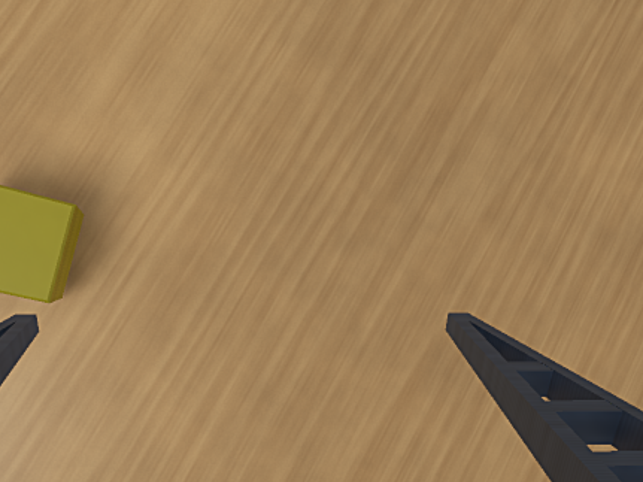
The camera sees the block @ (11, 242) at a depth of 179 millimeters.
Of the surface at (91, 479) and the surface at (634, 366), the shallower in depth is the surface at (91, 479).
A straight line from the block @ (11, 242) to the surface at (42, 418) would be 86 millimeters long.
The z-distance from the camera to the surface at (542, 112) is 318 millimeters.
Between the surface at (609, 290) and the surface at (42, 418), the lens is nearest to the surface at (42, 418).
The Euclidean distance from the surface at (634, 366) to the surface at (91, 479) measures 315 millimeters.
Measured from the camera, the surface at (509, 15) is 313 millimeters away.
